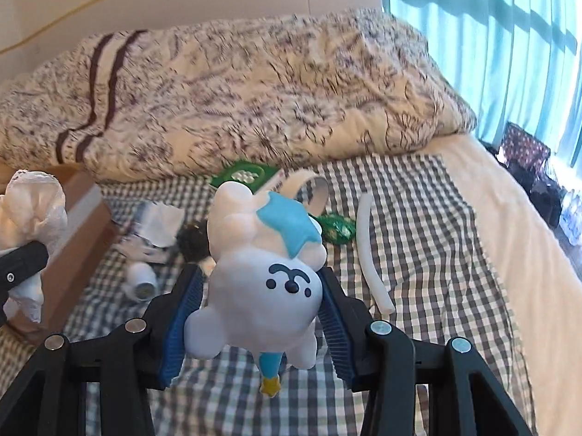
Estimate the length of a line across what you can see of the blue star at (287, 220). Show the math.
Actual size ≈ 2.2 cm
Endpoints: (269, 196), (305, 243)
Apparent size = √((305 - 269)² + (243 - 196)²) = 59 px
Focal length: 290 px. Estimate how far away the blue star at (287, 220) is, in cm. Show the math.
Depth = focal length × actual size / apparent size = 290 × 2.2 / 59 = 10.8 cm
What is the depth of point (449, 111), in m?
0.48
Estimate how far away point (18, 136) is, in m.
0.69
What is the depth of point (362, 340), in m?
0.07
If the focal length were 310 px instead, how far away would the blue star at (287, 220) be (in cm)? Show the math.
Depth = focal length × actual size / apparent size = 310 × 2.2 / 59 = 11.6 cm
